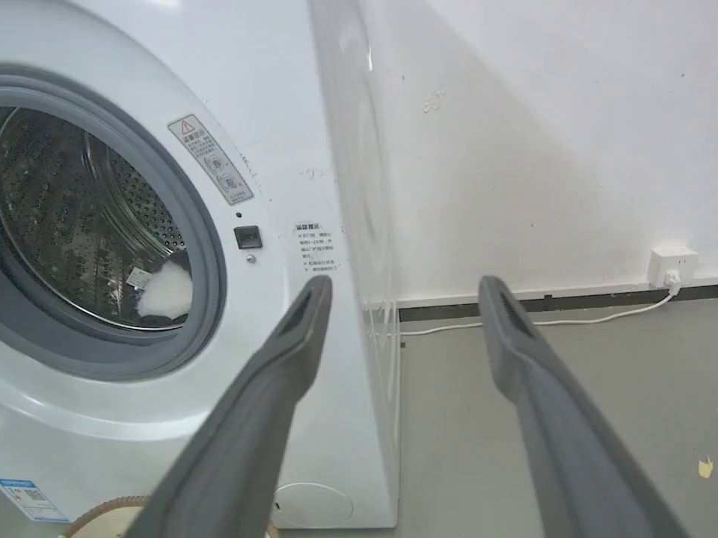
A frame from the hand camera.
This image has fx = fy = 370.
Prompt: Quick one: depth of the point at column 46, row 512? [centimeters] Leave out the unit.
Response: 60.1

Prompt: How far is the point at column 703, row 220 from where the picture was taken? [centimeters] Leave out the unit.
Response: 76.7

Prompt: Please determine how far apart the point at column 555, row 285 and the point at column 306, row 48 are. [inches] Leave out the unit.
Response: 33.4

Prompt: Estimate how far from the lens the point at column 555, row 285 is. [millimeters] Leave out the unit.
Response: 885

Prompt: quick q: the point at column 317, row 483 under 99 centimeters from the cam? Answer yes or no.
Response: yes

